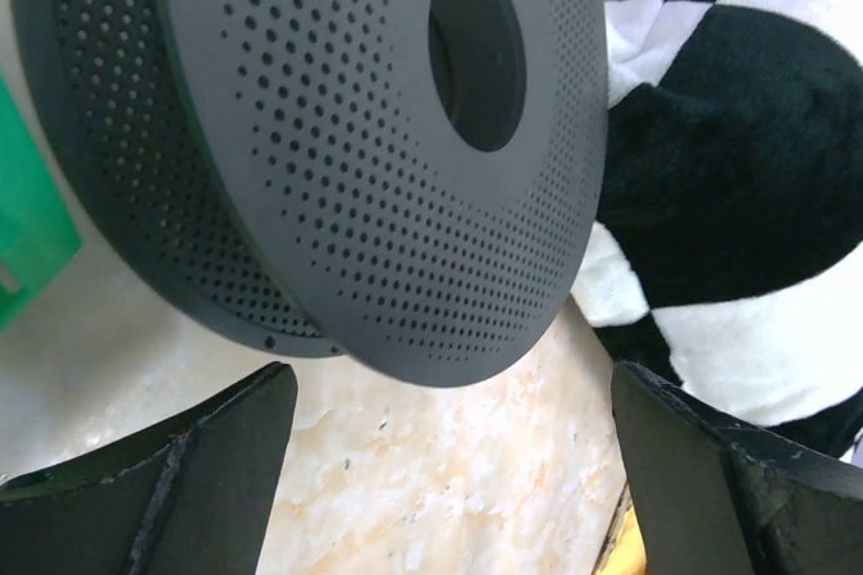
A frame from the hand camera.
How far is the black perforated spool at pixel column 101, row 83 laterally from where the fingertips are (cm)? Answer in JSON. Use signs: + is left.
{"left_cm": 8.9}
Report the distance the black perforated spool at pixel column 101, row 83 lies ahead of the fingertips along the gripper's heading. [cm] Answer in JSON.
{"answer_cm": 5.1}
